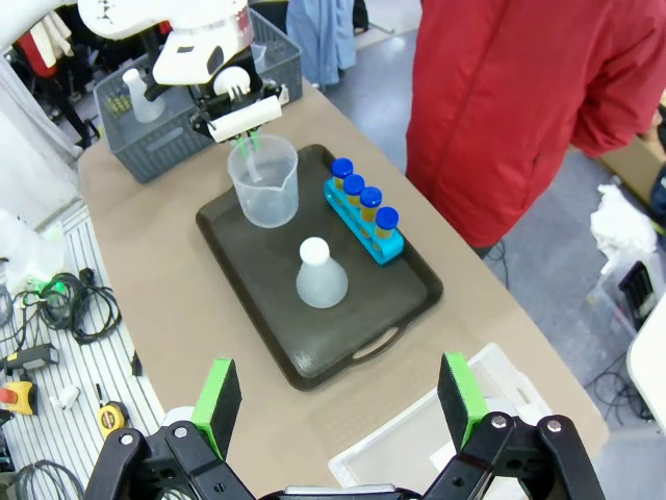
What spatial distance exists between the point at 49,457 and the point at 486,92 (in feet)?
3.87

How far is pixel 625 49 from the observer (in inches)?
13.22

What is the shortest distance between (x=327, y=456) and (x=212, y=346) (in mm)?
258

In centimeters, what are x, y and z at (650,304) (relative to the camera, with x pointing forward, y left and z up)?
(123.1, -139.0, -21.5)

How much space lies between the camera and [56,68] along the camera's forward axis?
1329 millimetres

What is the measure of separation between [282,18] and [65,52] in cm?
118.4

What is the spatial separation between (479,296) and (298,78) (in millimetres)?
581

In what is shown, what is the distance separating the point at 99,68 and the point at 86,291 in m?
2.61

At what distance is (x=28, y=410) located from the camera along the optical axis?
635 mm

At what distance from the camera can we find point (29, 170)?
4.781ft

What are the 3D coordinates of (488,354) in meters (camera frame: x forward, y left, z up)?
(0.496, -0.220, -0.141)

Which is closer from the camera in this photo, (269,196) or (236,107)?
(236,107)

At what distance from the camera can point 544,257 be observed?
1589mm

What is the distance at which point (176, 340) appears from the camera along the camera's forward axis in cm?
60.5

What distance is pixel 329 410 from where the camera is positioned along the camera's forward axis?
0.55 metres

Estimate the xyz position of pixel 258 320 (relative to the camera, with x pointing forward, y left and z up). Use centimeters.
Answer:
(59.4, 12.1, -10.4)

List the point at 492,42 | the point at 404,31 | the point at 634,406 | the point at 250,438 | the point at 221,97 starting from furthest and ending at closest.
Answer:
the point at 404,31
the point at 634,406
the point at 250,438
the point at 492,42
the point at 221,97

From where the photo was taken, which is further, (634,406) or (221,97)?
(634,406)

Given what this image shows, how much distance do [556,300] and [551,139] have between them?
1.25 metres

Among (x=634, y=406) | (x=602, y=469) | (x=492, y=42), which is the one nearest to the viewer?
(x=492, y=42)

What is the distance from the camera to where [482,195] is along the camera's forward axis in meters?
0.69

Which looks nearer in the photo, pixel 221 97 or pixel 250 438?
pixel 221 97

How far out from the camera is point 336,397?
1.813 feet
